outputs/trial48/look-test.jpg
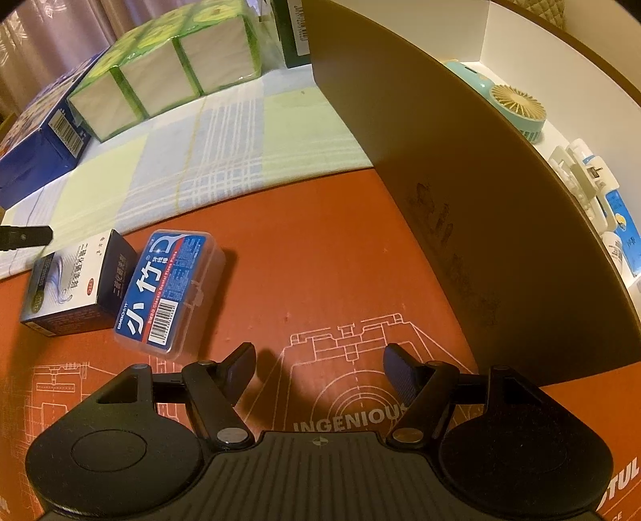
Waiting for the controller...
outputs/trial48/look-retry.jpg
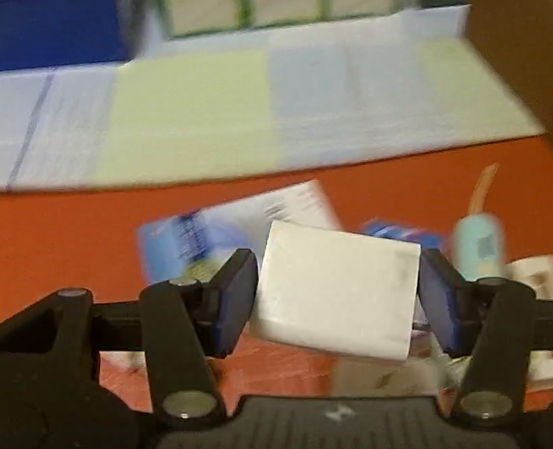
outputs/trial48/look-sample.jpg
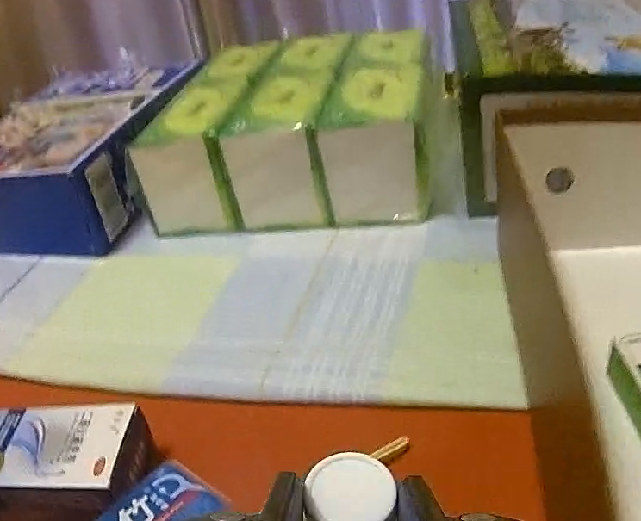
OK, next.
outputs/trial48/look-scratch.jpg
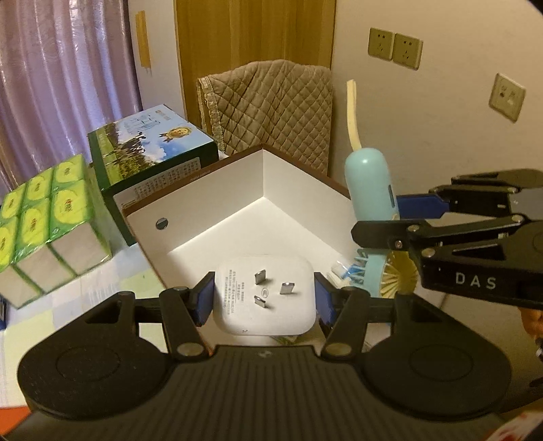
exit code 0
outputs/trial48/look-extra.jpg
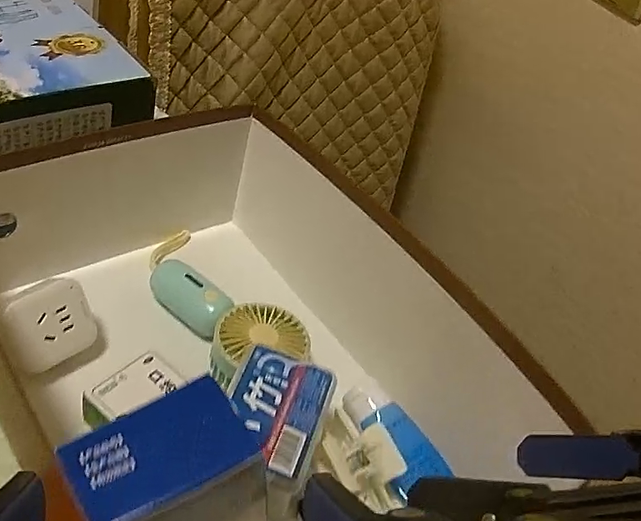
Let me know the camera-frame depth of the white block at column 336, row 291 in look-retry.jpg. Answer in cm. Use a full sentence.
The distance between the lens and the white block at column 336, row 291 in look-retry.jpg is 14.2 cm.
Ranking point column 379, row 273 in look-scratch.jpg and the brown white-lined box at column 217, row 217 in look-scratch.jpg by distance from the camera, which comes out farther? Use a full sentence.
Out of point column 379, row 273 in look-scratch.jpg and the brown white-lined box at column 217, row 217 in look-scratch.jpg, the one further from the camera is the brown white-lined box at column 217, row 217 in look-scratch.jpg.
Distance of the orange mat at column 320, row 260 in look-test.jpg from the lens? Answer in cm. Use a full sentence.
The camera sees the orange mat at column 320, row 260 in look-test.jpg at a depth of 19.3 cm.
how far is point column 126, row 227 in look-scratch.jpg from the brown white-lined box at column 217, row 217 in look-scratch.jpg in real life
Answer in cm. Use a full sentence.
Going straight from the brown white-lined box at column 217, row 217 in look-scratch.jpg to point column 126, row 227 in look-scratch.jpg covers 15.3 cm.
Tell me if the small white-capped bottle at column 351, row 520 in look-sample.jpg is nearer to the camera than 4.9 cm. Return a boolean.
false
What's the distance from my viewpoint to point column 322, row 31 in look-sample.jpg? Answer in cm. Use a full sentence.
The camera sees point column 322, row 31 in look-sample.jpg at a depth of 151.5 cm.
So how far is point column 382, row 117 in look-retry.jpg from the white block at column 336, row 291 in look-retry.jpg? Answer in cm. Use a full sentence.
Between point column 382, row 117 in look-retry.jpg and the white block at column 336, row 291 in look-retry.jpg, the distance is 29.5 cm.
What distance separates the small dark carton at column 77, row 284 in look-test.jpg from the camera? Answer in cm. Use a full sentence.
The z-distance from the camera to the small dark carton at column 77, row 284 in look-test.jpg is 16.4 cm.
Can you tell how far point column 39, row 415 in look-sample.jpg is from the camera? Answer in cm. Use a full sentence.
Point column 39, row 415 in look-sample.jpg has a depth from the camera of 35.5 cm.
